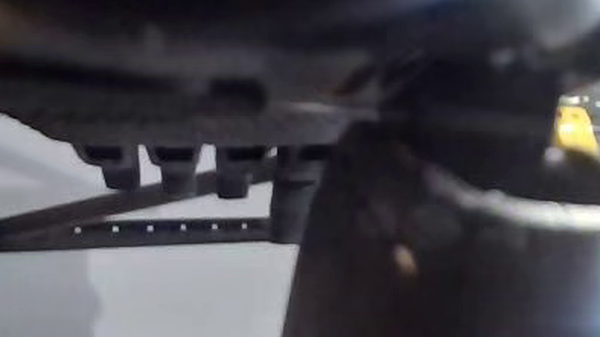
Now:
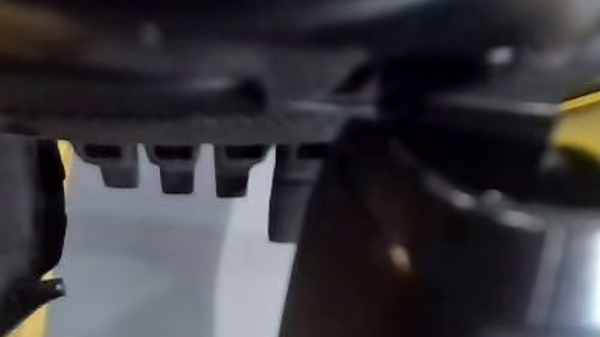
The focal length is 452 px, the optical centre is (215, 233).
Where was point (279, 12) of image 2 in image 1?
on the gripper
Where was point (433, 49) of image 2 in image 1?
on the gripper
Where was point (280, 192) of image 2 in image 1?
on the gripper
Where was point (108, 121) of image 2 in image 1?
on the gripper
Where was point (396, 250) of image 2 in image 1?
on the gripper
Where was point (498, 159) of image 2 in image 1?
on the gripper
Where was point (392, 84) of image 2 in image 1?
on the gripper
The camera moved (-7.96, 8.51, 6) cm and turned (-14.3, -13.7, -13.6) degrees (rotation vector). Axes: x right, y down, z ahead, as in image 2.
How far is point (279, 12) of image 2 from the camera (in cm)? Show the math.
Same point in image 1: it moves with the camera, so can't triangulate
Depth ≈ 4.6 cm
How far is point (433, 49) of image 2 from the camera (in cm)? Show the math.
Same point in image 1: it moves with the camera, so can't triangulate
Depth ≈ 5.0 cm
